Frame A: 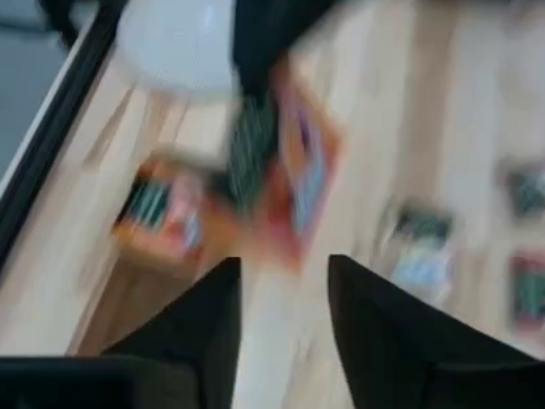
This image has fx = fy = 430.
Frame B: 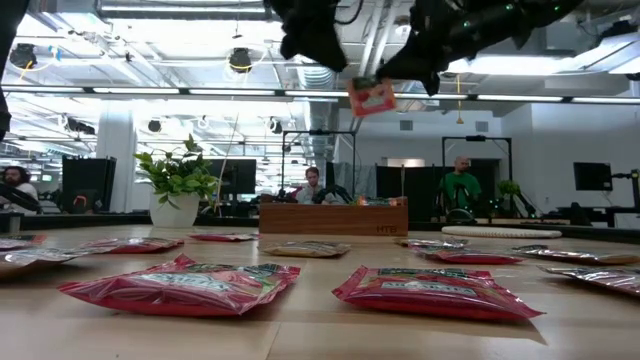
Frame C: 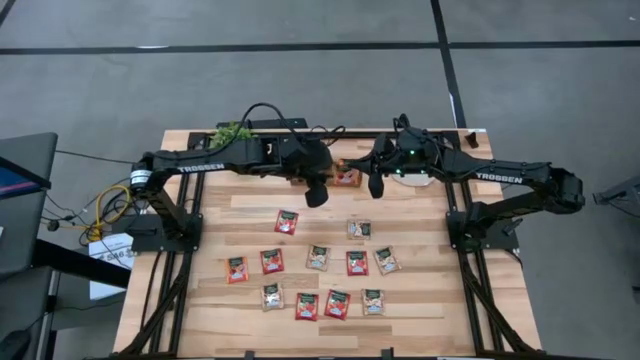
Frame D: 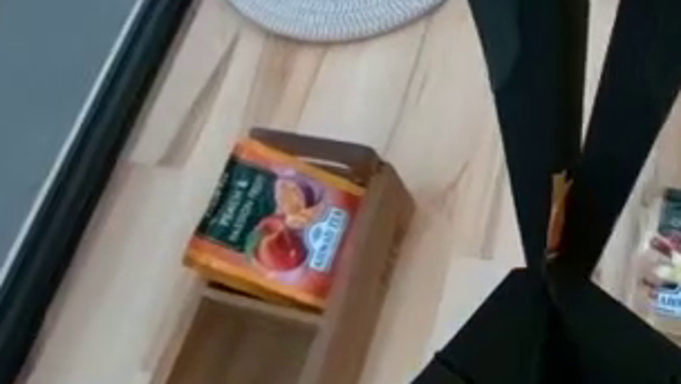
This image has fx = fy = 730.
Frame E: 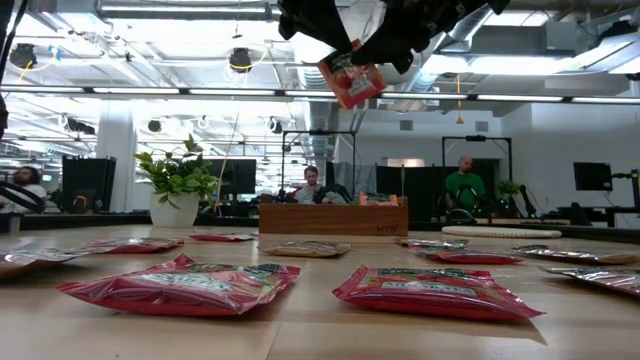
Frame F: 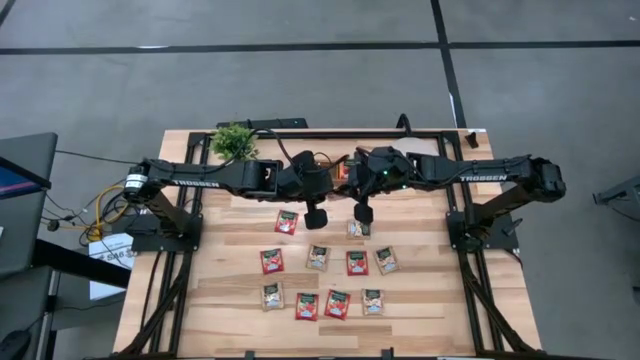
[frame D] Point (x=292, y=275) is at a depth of 35.3 centimeters.
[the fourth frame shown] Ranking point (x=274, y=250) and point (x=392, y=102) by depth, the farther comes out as point (x=392, y=102).
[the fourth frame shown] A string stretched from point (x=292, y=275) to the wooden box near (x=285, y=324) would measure 3.6 centimeters.
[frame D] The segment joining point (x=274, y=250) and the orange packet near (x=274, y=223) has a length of 1.3 centimeters.
